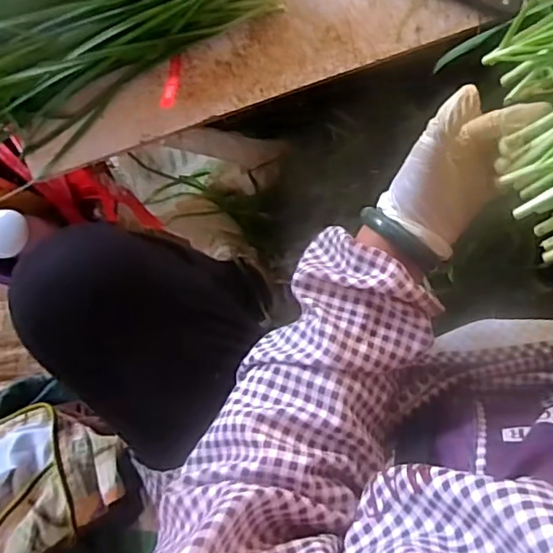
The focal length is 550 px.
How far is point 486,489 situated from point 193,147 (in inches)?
24.21

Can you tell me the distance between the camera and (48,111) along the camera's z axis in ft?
2.123

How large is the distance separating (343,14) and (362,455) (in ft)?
1.596

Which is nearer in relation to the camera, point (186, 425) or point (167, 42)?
point (186, 425)

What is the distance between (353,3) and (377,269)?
0.389 meters

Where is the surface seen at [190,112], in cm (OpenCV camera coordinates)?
(-9.4, -19.2, 64.1)

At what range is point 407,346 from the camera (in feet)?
1.259

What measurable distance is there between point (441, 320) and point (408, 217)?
1.344 ft

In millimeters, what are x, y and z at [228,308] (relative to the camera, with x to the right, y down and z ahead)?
(-40, 27, 536)

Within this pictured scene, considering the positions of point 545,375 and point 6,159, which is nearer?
point 545,375

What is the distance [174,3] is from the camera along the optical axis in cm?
59.3

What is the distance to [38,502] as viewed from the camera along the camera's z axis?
0.853m

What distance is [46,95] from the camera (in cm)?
63.9

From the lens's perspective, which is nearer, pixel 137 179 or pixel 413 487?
pixel 413 487

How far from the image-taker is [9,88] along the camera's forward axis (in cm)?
63.7

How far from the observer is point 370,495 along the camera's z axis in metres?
0.332

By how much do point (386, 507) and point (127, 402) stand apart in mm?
240

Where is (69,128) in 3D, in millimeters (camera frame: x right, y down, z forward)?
(-229, -172, 657)

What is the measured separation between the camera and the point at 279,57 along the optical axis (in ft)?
2.035

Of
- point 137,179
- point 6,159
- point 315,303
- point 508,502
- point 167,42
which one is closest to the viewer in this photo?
point 508,502

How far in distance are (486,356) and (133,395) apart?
0.299 meters

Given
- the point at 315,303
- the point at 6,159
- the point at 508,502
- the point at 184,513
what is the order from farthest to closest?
the point at 6,159, the point at 315,303, the point at 184,513, the point at 508,502

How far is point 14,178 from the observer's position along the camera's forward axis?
2.684ft
